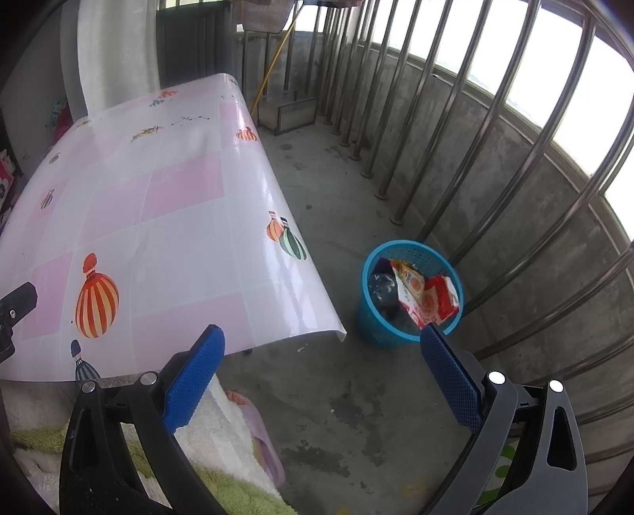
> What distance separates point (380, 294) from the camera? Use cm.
48.2 centimetres
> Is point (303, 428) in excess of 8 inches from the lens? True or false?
true
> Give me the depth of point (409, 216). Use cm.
87.6 centimetres
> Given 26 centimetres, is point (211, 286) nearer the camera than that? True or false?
true
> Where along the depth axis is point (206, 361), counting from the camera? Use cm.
8.7 centimetres
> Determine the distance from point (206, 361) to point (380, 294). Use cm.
43.0 centimetres
